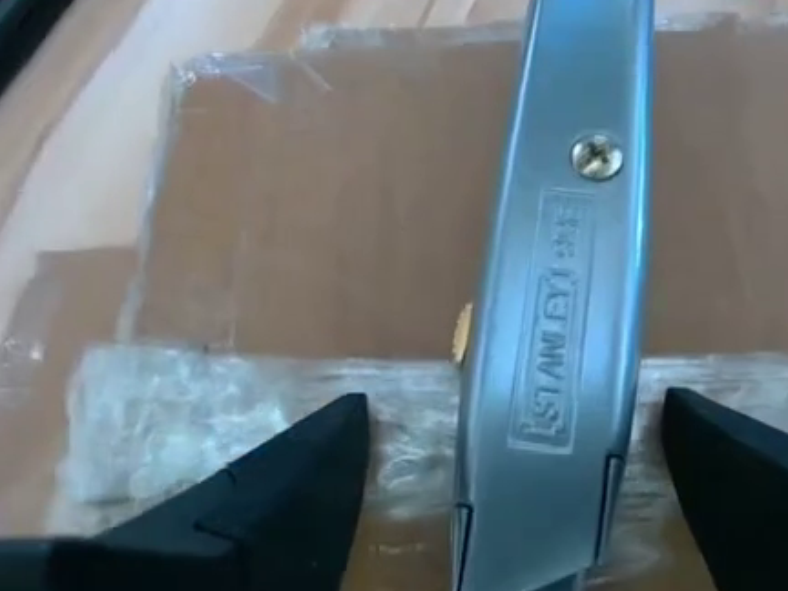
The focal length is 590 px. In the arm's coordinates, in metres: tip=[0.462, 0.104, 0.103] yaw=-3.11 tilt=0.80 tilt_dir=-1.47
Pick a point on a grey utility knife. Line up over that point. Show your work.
Grey utility knife: at (549, 373)
Spot straight below the gripper: (522, 423)
Gap right in the image ~ 0.005 m
Gap up in the image ~ 0.004 m
Image right, in the arm's axes = (cos(yaw), sin(yaw)) = (cos(-3.11), sin(-3.11)) = (-1.000, -0.032)
Image up, in the arm's axes = (-sin(yaw), cos(yaw)) = (0.032, -1.000)
Move = gap right * image right + gap up * image up = 0.005 * (-1.000, -0.032) + 0.004 * (0.032, -1.000) = (-0.005, -0.004) m
Target = tip + move = (0.462, 0.104) + (-0.005, -0.004) = (0.457, 0.100) m
Distance to move = sqrt((-0.005)**2 + (-0.004)**2) = 0.006 m
Lined up to begin with (within 0.02 m)? 0.006 < 0.02, so yes
